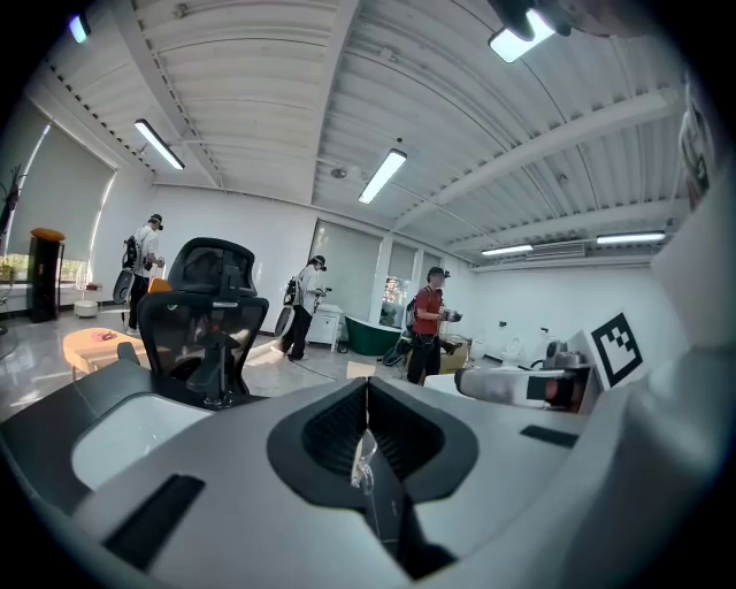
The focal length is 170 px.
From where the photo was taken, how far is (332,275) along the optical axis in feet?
12.03

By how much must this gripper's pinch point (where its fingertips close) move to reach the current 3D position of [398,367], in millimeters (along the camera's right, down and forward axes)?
(503, 1206, 2700)

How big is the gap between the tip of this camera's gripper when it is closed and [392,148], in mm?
2064

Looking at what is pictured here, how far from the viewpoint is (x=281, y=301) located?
3.19 metres

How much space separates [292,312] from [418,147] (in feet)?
8.66

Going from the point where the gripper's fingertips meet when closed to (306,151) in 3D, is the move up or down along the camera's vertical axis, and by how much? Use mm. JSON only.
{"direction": "up", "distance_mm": 2016}

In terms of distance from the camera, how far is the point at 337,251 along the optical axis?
12.082 feet

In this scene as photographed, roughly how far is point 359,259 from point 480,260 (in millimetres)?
3593

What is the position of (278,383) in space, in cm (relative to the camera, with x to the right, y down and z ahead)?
(-100.2, 100.4, 168.7)

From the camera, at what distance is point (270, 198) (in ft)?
9.83

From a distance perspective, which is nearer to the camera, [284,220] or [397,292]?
[284,220]

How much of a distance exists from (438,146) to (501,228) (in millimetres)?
2343

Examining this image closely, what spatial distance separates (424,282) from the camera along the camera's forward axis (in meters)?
4.38

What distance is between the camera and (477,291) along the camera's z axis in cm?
477.9

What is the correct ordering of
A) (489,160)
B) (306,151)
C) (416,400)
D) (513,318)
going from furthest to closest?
(513,318), (306,151), (489,160), (416,400)

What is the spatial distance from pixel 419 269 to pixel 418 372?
2.85 m

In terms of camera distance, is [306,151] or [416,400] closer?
[416,400]

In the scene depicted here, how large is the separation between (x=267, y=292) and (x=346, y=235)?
2065 millimetres

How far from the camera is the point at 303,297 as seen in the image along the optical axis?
228.4cm

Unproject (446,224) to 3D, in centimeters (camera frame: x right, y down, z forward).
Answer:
(167.2, -148.3, 338.6)

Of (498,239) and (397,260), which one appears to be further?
(397,260)

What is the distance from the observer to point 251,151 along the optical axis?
1.83 meters

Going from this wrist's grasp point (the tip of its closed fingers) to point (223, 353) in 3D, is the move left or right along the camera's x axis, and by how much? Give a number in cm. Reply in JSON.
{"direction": "left", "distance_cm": 36.8}

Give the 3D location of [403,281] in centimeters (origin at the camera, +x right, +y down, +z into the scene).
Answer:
(85.7, -31.8, 424.8)

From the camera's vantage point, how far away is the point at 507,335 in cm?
378.2

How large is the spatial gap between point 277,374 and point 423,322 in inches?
74.82

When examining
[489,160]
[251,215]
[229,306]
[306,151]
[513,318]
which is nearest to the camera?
[229,306]
